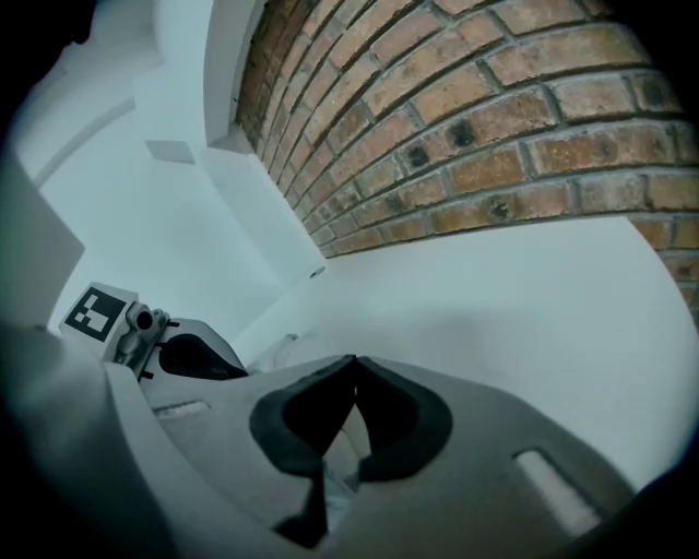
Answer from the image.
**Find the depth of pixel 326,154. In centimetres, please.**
33.4 cm

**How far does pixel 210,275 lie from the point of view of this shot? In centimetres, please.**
47.5 cm

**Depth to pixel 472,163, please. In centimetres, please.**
17.8 cm

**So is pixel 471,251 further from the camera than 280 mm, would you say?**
no

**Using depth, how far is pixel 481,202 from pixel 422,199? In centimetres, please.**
10.2 cm

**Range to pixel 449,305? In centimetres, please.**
16.3 cm

